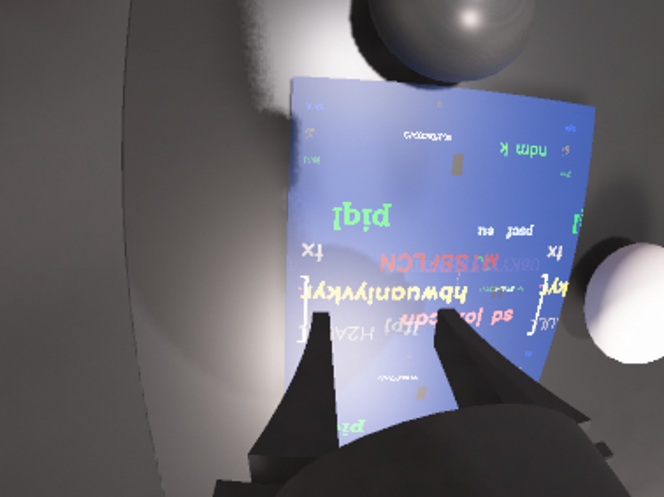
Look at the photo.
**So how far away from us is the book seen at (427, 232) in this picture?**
Roughly 7.4in.

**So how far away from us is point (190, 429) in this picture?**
Roughly 9.2in.

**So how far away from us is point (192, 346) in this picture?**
Roughly 8.4in.

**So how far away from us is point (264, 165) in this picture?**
Roughly 7.2in.

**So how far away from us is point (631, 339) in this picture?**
Roughly 6.5in.

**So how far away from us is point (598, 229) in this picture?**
Roughly 8.1in.

